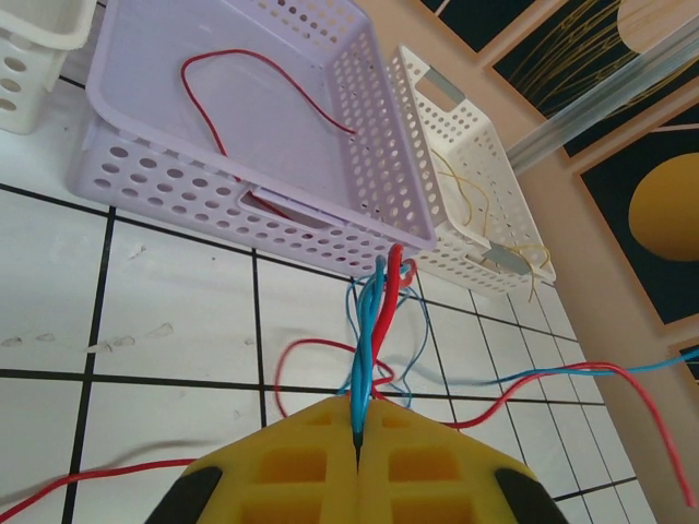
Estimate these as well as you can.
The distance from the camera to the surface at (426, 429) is 76 millimeters.
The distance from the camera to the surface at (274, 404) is 276 millimeters.
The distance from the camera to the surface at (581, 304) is 760 millimeters.
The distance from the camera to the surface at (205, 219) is 281 millimeters.
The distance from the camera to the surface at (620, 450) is 605 millimeters.
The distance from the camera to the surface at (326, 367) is 319 millimeters.
